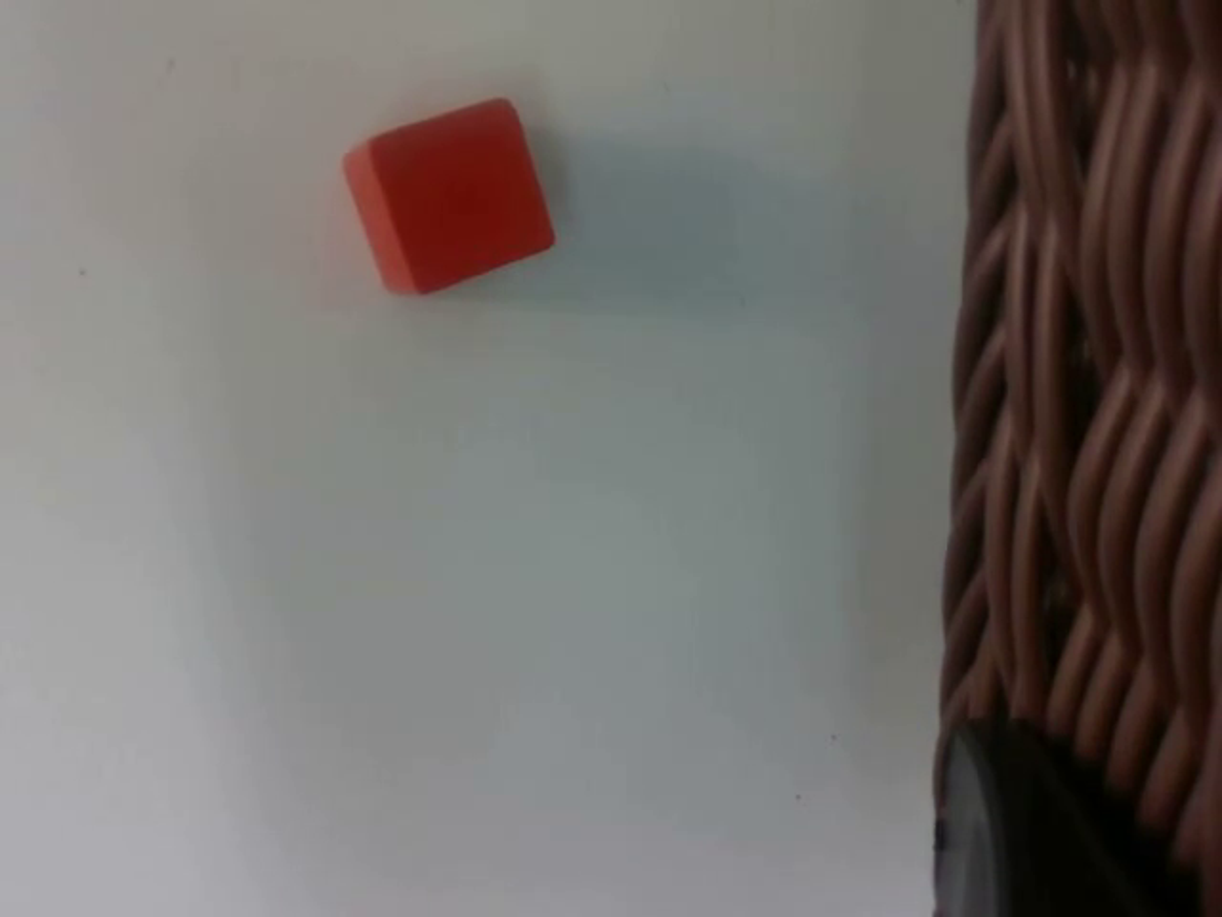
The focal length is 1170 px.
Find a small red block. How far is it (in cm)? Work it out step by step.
Location: (447, 191)
Edges: (365, 227), (533, 171)
Apparent span = sqrt((533 - 365)^2 + (227 - 171)^2) = 177 px
Actual span: about 3.6 cm
Depth = focal length * actual span / apparent span = 1170 * 3.6 / 177 = 23.8 cm
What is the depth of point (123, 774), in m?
0.24
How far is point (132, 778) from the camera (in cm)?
23.9
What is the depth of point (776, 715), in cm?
29.8
